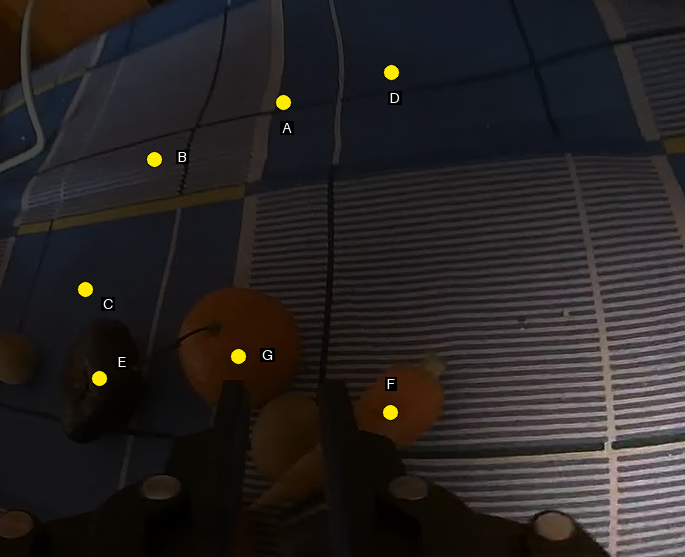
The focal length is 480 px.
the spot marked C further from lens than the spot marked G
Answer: yes
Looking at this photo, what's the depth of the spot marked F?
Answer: 5.0 in
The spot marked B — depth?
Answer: 9.5 in
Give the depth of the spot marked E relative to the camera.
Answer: 6.1 in
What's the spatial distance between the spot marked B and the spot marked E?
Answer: 5.3 in
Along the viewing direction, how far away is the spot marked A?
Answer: 9.0 in
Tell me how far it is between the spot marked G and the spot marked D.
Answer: 6.0 in
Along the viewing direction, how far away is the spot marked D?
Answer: 8.5 in
